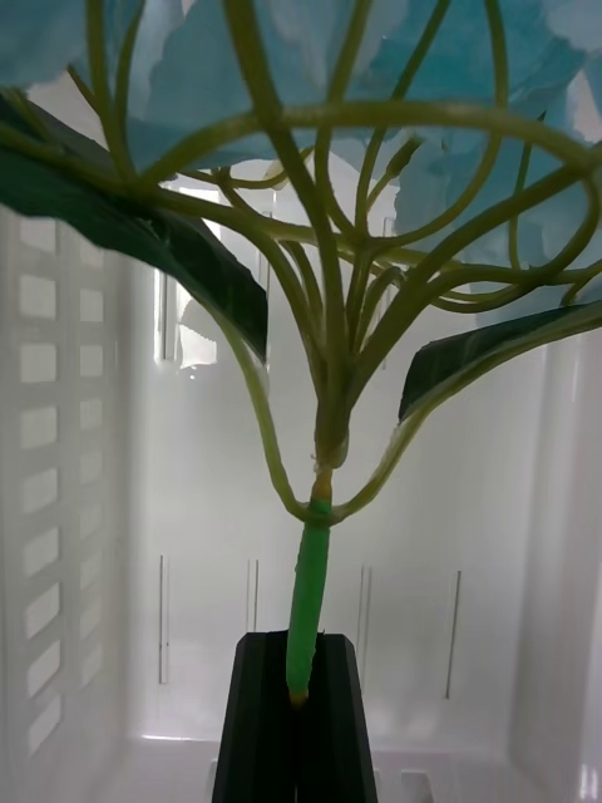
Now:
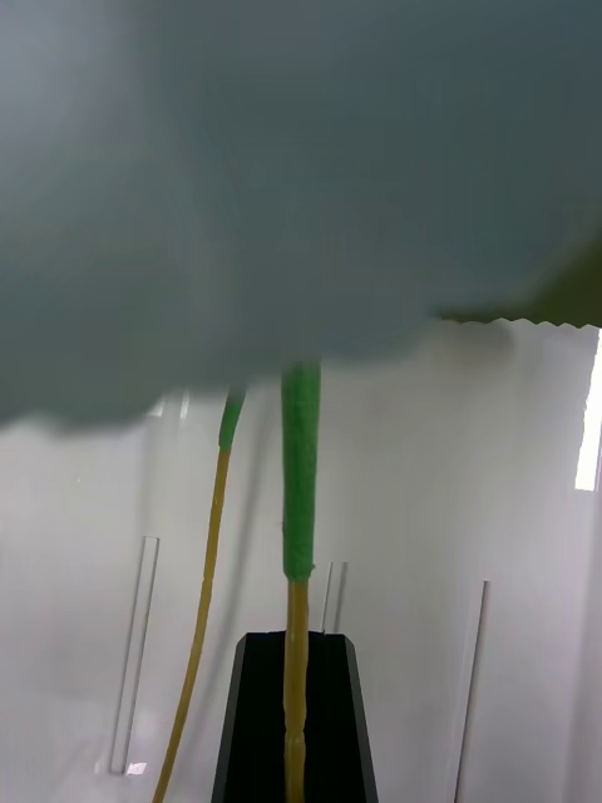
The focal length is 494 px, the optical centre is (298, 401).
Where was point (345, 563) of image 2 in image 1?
[370, 567]
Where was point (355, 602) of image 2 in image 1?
[377, 591]
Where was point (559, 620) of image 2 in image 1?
[503, 593]
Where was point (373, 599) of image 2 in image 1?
[387, 588]
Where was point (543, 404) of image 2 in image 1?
[489, 465]
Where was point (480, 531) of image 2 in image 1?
[451, 544]
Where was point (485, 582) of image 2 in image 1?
[456, 574]
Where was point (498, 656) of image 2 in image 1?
[466, 615]
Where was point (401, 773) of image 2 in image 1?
[411, 681]
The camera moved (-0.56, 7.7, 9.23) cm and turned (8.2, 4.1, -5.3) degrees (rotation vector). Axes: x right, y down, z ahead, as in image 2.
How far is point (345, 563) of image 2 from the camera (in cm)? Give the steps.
In image 1: (370, 567)
Lens distortion: small
With the camera's turn undone = (370, 567) rotated by (-8.2, -4.1, 5.3) degrees = (318, 653)
Parallax in y = 653 − 563 = 90 px
Pixels from centre = 653 − 401 = 252 px
Depth = (focal length × move down − pixels from centre × move ahead) / parallax = (494 × 7.7 − 252 × 9.23) / 90 = (3803.8 − 2325.96) / 90 = 1477.84 / 90 = 16.4 cm
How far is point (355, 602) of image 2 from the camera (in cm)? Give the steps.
In image 1: (377, 591)
Lens distortion: small
With the camera's turn undone = (377, 591) rotated by (-8.2, -4.1, 5.3) degrees = (323, 681)
Parallax in y = 681 − 602 = 79 px
Pixels from centre = 681 − 401 = 280 px
Depth = (focal length × move down − pixels from centre × move ahead) / parallax = (494 × 7.7 − 280 × 9.23) / 79 = (3803.8 − 2584.4) / 79 = 1219.4 / 79 = 15.4 cm
